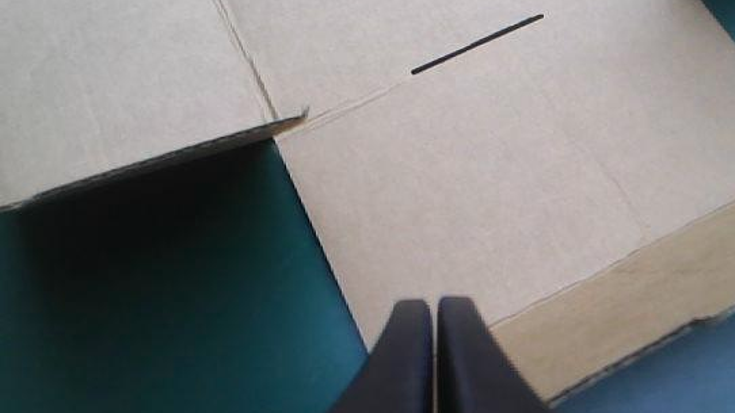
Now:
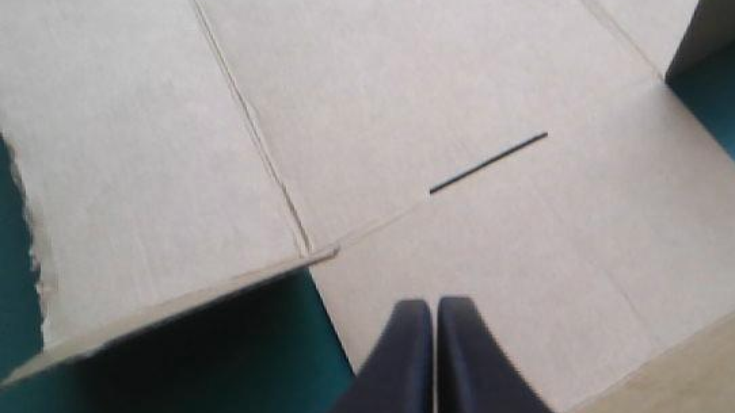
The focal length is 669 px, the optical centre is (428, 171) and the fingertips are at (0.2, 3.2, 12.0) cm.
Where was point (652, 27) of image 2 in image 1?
out of view
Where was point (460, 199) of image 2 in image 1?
[445, 81]
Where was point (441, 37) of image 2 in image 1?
out of view
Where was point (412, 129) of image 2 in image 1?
[395, 5]
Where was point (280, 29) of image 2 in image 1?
out of view
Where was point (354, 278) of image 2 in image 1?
[327, 158]
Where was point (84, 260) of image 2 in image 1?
[28, 126]
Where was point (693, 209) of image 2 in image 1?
[695, 98]
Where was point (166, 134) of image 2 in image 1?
out of view
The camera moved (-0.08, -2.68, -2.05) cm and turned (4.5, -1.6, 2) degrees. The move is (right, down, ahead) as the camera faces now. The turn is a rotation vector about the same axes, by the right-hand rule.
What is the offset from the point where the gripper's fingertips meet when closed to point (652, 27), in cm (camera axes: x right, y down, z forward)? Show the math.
In image 1: out of view, so can't triangulate
Depth by eye ≈ 31.7 cm
Right of the camera = (x − centre x) × depth / focal length = (652 − 428) × 31.7 / 669 = 10.6 cm
Down from the camera = (y − centre y) × depth / focal length = (27 − 171) × 31.7 / 669 = -6.8 cm
From the fingertips = (right, down, depth) − fingertips = (10.6, -6.8, 31.7) − (0.2, 3.2, 12.0) = (10.4, -10.0, 19.7) cm
Between the fingers? no
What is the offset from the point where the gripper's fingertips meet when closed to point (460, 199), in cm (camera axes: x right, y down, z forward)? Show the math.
In image 1: (445, 81)
Lens distortion: small
With the camera's turn undone = (445, 81) rotated by (-4.5, 1.6, -2) degrees = (461, 133)
Disparity in y = 133 − 199 = -66 px
Pixels from centre = 133 − 171 = -38 px
Depth = (focal length × move down − pixels from centre × move ahead) / disparity = (669 × (-2.68) − (-38) × (-2.05)) / (-66) = (-1792.92 − 77.9) / (-66) = -1870.82 / (-66) = 28.3 cm
Right of the camera = (x − centre x) × depth / focal length = (460 − 428) × 28.3 / 669 = 1.4 cm
Down from the camera = (y − centre y) × depth / focal length = (199 − 171) × 28.3 / 669 = 1.2 cm
From the fingertips = (right, down, depth) − fingertips = (1.4, 1.2, 28.3) − (0.2, 3.2, 12.0) = (1.2, -2.0, 16.3) cm
Between the fingers? no
